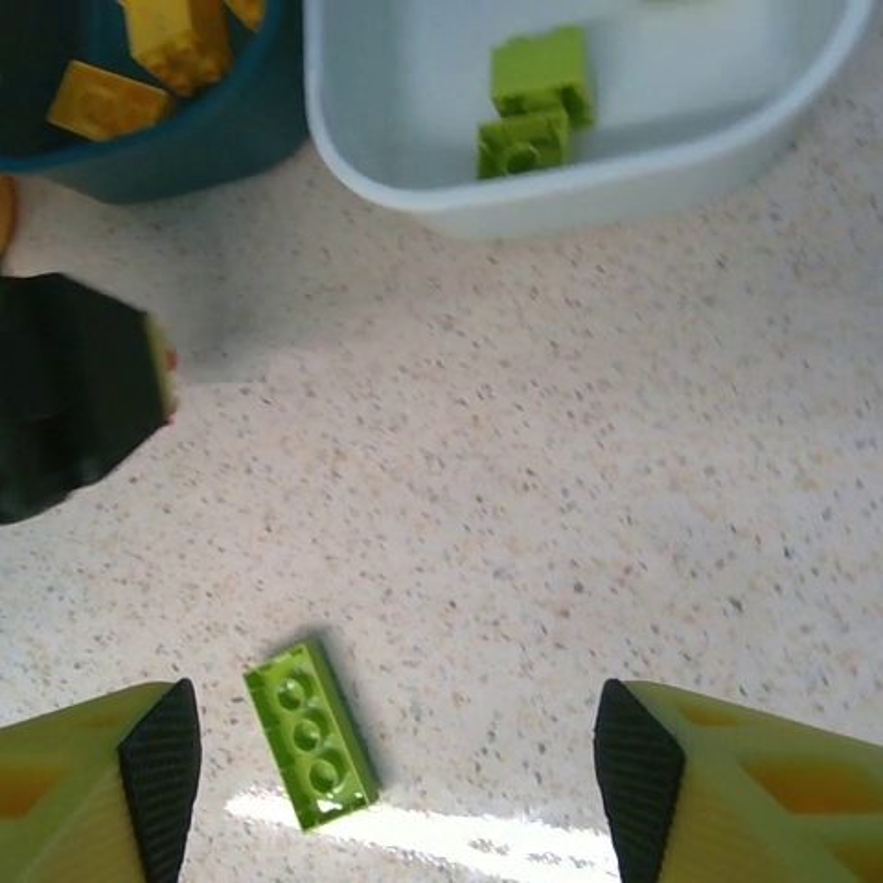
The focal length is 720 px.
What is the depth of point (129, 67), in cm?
35.5
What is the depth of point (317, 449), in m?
0.297
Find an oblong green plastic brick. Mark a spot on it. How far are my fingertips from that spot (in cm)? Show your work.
Where the fingertips would meet: pixel (396, 716), depth ~ 9.3 cm
Oblong green plastic brick: pixel (309, 731), depth ~ 27.8 cm
Forward = object depth - fingertip depth = 27.8 - 9.3 = 18.5 cm
Right of the fingertips ~ -3.1 cm
Down from the fingertips ~ 7.5 cm
Straight-line distance = sqrt(forward**2 + right**2 + down**2) = sqrt(18.5**2 + (-3.1)**2 + 7.5**2) = 20.2 cm
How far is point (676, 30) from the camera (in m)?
0.256
